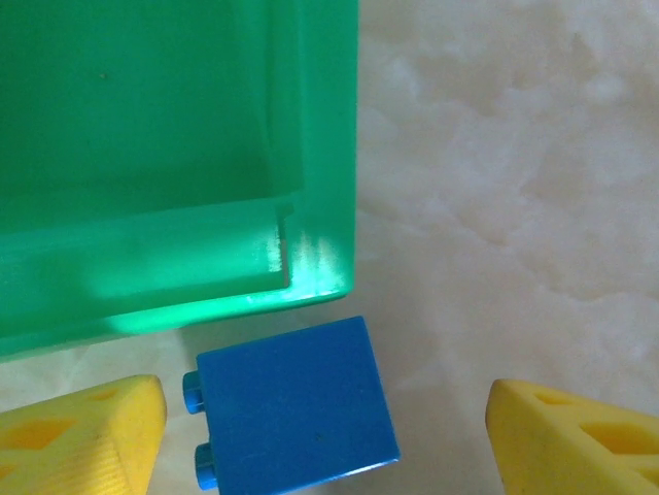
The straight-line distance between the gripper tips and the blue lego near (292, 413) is 1.1 cm.
